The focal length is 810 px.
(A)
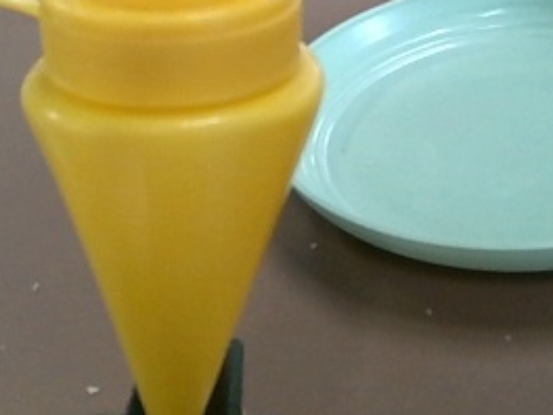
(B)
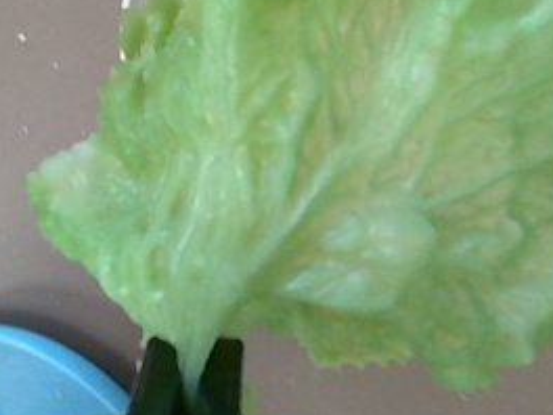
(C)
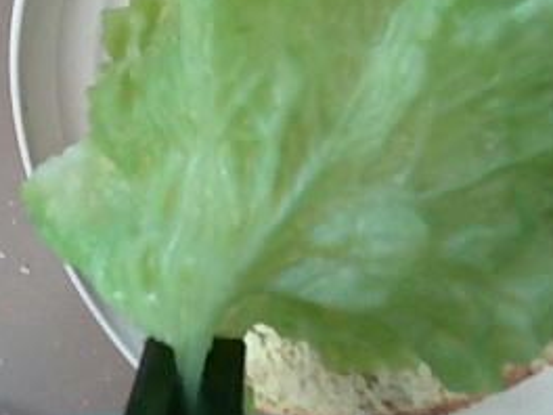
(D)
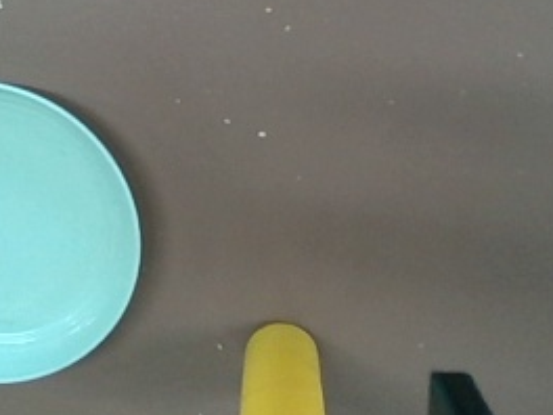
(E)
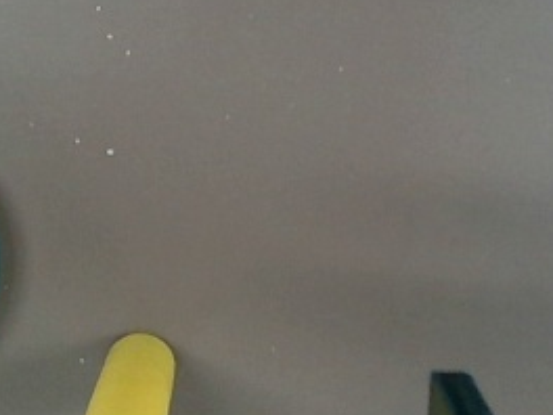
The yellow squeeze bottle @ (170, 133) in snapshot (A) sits 4.3in from the camera.
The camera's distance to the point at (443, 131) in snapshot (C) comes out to 5.4in.
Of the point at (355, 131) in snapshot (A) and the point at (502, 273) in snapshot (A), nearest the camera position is the point at (502, 273) in snapshot (A).
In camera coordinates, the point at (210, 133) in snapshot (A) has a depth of 4.3in.
